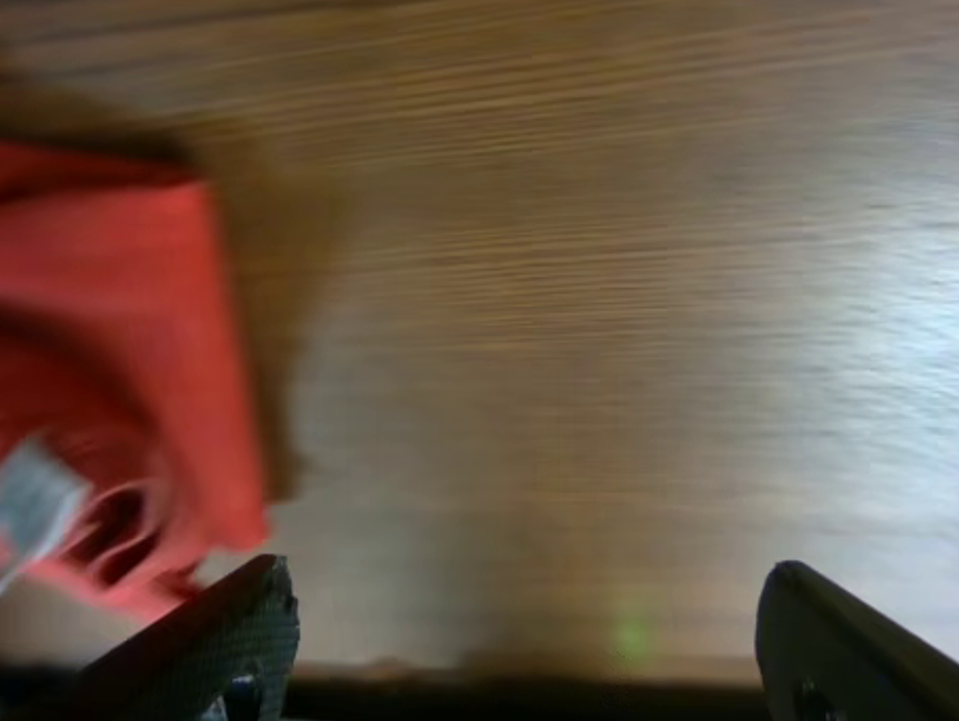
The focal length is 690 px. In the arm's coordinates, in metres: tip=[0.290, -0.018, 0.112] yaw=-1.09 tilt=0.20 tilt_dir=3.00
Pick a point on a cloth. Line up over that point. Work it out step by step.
Cloth: pixel (47, 316)
Spot straight below the gripper: (579, 226)
Offset right in the picture ≈ -0.158 m
Offset up in the picture ≈ -0.026 m
Picture right, in the arm's axes = (cos(yaw), sin(yaw)) = (cos(-1.09), sin(-1.09)) = (0.462, -0.887)
Picture up, in the arm's axes = (-sin(yaw), cos(yaw)) = (0.887, 0.462)
Move = offset right * picture right + offset up * picture up = -0.158 * (0.462, -0.887) + (-0.026) * (0.887, 0.462) = (-0.096, 0.128) m
Target = tip + move = (0.290, -0.018) + (-0.096, 0.128) = (0.194, 0.110) m
Length of the move = sqrt((-0.096)^2 + 0.128^2) = 0.160 m
Already lined up (within 0.02 m)? 0.160 >= 0.02, so no
